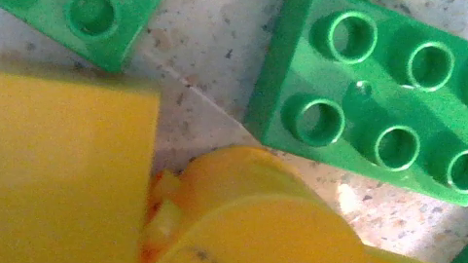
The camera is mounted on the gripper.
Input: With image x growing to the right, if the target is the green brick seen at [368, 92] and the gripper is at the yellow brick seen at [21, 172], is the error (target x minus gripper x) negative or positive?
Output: positive
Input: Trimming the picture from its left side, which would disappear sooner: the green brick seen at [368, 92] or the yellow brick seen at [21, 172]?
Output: the yellow brick
